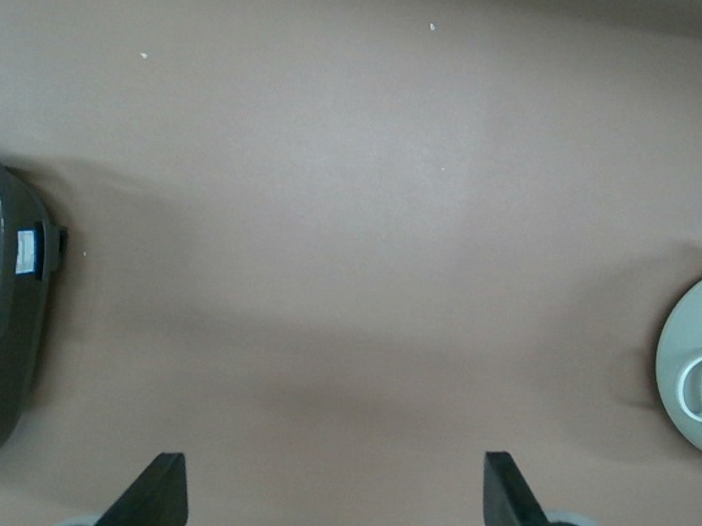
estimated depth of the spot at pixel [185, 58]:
60.0 centimetres
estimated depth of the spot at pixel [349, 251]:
60.7 centimetres
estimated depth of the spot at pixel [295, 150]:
60.2 centimetres
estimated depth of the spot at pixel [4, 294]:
49.3 centimetres
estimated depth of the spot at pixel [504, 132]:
59.3 centimetres
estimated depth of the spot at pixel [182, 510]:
15.2 centimetres
